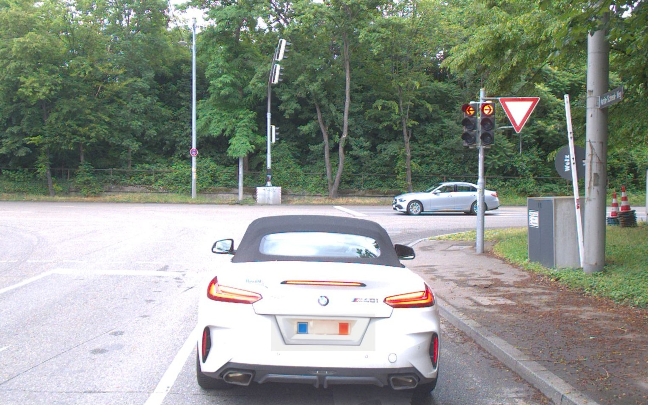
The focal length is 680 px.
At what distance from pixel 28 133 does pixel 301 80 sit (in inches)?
610

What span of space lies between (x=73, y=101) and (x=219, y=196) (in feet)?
31.7

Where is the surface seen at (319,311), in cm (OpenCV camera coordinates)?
(-3, 70, 463)

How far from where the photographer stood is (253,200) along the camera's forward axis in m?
40.1

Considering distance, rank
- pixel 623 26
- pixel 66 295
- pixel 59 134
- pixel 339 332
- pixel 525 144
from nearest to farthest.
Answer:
pixel 339 332
pixel 66 295
pixel 623 26
pixel 59 134
pixel 525 144

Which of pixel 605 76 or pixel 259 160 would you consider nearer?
pixel 605 76

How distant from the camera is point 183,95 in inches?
1714

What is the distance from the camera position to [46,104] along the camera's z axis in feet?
126

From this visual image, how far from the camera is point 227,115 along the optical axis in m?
40.6

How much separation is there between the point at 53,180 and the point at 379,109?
19.1 meters

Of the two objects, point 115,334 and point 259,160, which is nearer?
point 115,334

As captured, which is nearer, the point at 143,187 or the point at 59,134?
the point at 59,134

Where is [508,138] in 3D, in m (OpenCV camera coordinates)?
(12.82, -4.24, 47.73)

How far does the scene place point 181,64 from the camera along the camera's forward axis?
1754 inches

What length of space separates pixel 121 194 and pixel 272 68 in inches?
447

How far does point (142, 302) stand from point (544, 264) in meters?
7.43

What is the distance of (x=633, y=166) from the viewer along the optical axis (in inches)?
1691

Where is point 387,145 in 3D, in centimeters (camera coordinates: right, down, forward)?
(384, -328, 4148)

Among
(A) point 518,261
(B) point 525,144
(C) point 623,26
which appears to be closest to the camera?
(C) point 623,26

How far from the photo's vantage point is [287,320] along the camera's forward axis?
4.64 metres

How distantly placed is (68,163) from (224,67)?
36.2 ft

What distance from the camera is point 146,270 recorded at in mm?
12206

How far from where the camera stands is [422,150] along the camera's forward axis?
4182cm
